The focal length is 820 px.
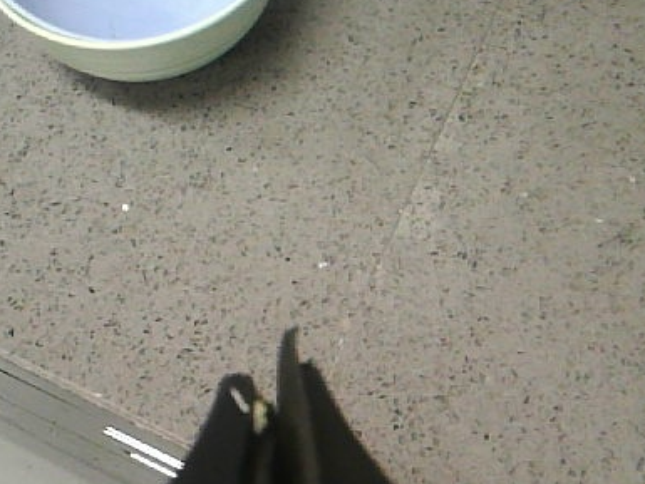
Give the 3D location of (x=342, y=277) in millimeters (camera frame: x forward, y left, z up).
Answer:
(332, -8, -14)

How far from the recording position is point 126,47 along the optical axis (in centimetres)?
31.2

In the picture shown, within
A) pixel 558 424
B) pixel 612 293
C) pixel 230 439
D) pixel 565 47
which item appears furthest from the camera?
pixel 565 47

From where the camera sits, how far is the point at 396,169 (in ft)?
1.156

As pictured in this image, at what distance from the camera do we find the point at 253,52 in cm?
38.0

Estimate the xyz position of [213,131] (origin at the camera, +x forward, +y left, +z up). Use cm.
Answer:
(36.2, 4.8, 4.9)

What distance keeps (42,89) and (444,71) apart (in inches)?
7.27

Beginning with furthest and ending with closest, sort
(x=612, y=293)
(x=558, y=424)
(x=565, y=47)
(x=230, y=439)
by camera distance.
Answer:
1. (x=565, y=47)
2. (x=612, y=293)
3. (x=558, y=424)
4. (x=230, y=439)

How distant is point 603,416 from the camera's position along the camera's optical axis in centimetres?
30.8

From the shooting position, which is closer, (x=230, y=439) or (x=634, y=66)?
(x=230, y=439)

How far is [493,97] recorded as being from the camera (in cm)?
36.8

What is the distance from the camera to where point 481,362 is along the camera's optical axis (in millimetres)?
317

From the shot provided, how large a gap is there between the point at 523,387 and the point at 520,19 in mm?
173

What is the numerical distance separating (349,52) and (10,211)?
0.550 ft

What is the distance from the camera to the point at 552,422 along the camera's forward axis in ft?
1.007

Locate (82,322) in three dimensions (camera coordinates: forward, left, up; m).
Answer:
(0.324, 0.095, -0.032)

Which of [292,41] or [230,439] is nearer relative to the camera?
[230,439]

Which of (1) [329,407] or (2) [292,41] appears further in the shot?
(2) [292,41]

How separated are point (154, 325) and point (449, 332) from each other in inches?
4.51

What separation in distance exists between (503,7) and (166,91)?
161mm

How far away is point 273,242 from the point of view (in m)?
0.339

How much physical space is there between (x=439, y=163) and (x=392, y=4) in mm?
89

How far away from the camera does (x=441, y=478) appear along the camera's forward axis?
0.980 feet
